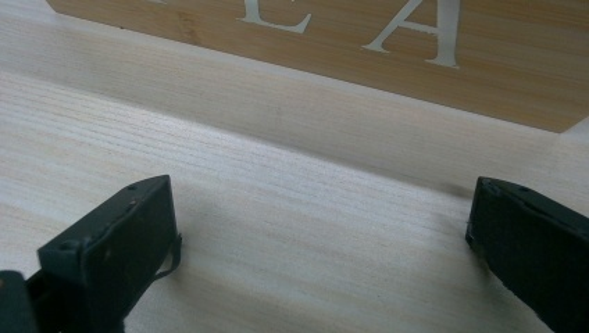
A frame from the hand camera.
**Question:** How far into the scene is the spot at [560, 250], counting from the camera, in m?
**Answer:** 0.060 metres

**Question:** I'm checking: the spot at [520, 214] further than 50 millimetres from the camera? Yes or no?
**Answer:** yes

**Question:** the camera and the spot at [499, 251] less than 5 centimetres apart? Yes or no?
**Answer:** no

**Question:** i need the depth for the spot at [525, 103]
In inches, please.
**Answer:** 4.2 inches

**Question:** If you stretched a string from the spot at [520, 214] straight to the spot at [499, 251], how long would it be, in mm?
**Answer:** 12 millimetres

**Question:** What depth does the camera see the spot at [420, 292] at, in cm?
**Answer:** 9.1 centimetres

